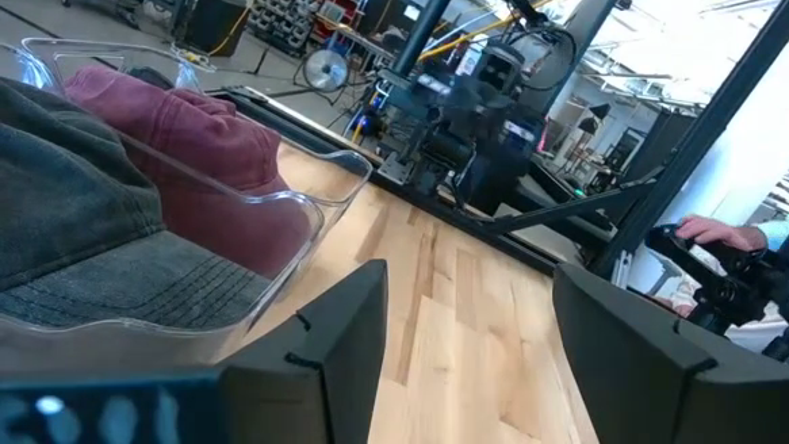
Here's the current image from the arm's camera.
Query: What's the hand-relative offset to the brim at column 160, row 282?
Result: left by 0.155 m, down by 0.060 m, forward by 0.102 m
